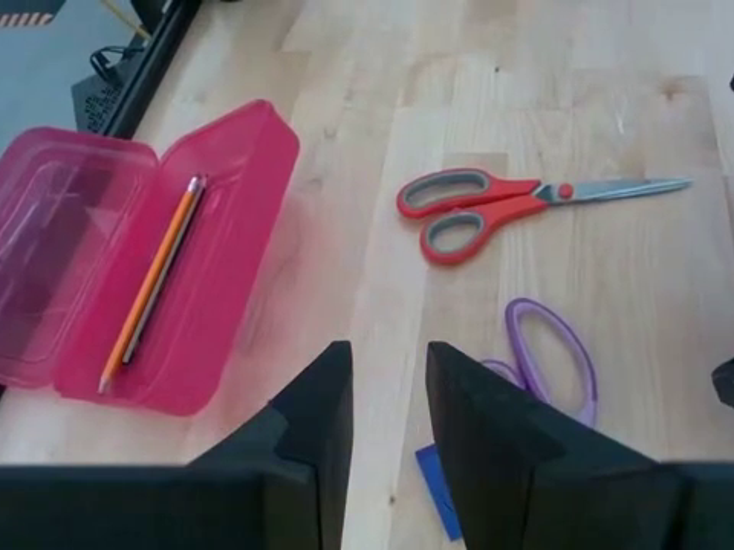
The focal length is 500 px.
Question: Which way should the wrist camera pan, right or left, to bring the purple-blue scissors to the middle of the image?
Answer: Right

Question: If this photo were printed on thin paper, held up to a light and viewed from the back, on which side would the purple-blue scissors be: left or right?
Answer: Left

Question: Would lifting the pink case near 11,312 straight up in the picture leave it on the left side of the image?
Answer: Yes

